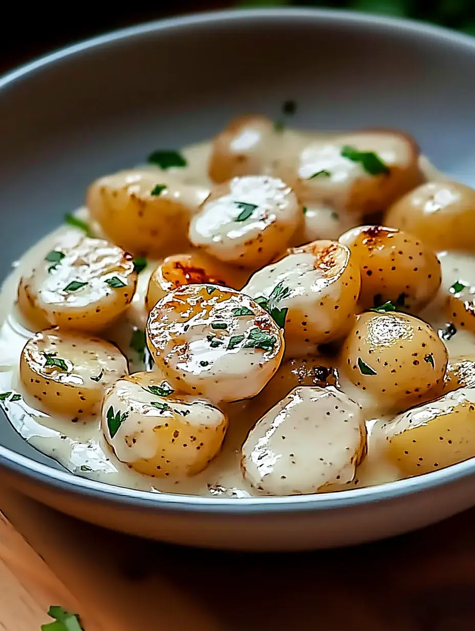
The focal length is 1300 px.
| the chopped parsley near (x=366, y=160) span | 1.6 centimetres. |
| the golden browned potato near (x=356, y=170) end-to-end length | 4.2 centimetres. |
